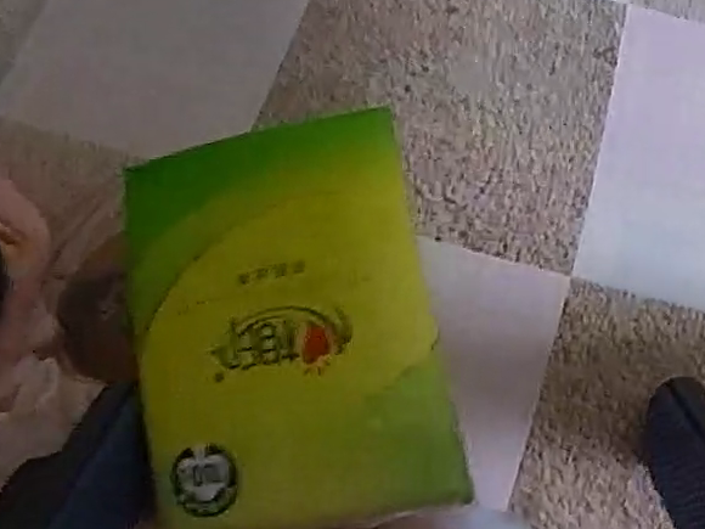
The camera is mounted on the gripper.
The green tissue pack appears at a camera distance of 11cm.
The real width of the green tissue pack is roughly 4cm.
